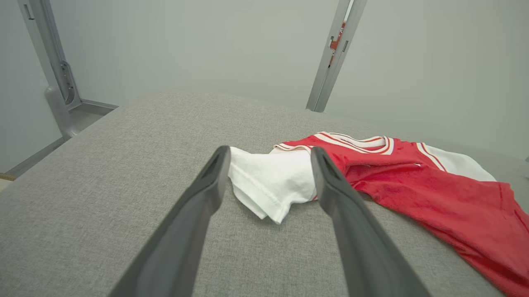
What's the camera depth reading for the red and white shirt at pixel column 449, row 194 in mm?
267 mm
